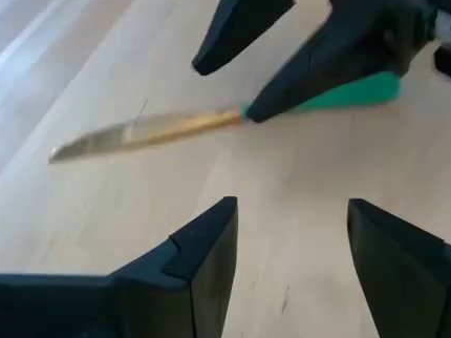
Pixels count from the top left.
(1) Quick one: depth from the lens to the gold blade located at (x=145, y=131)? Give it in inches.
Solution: Around 9.1 in
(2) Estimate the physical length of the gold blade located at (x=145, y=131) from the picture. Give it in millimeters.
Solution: Around 133 mm
